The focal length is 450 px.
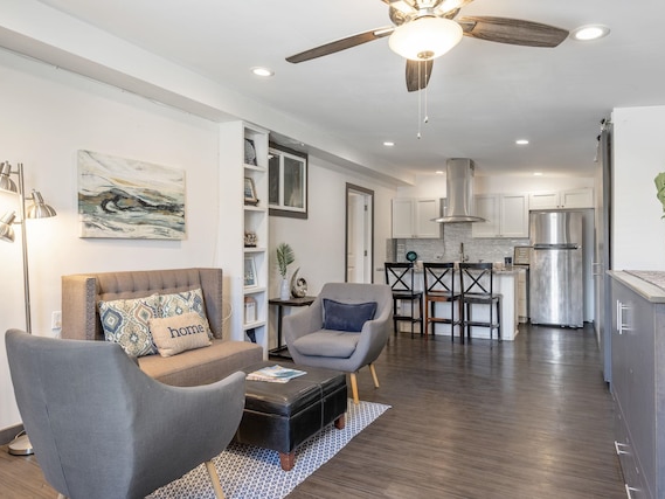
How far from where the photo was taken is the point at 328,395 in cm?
274

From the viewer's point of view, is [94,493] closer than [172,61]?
Yes

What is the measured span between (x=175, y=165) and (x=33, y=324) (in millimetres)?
1632

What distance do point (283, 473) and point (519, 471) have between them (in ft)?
4.13

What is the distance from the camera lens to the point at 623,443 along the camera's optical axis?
2.34 meters

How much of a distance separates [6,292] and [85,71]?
1.51 m

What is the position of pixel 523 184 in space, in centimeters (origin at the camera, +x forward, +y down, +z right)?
(781, -112, 327)

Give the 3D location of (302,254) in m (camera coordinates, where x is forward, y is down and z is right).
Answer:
(5.67, 0.06, -0.38)

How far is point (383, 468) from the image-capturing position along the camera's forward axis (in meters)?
2.46

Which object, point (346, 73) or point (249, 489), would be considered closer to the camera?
point (249, 489)

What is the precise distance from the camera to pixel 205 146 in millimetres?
4108

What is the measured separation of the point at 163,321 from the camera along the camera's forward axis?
3.03 m

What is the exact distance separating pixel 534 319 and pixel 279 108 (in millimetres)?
5348

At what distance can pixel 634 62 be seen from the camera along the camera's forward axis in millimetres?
3136

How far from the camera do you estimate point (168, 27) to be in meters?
2.78

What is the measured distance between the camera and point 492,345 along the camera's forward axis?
5.59m

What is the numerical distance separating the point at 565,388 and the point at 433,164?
4.13 m

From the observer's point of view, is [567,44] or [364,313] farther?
[364,313]

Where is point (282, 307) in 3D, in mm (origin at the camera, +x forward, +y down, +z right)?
(5097, 656, -565)

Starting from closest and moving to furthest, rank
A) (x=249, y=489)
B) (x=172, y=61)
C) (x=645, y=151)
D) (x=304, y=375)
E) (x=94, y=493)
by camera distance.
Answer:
(x=94, y=493) → (x=249, y=489) → (x=304, y=375) → (x=172, y=61) → (x=645, y=151)

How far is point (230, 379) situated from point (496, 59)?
8.87 ft

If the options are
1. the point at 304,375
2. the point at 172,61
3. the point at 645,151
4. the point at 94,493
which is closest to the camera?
the point at 94,493

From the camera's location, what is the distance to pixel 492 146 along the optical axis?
576 cm
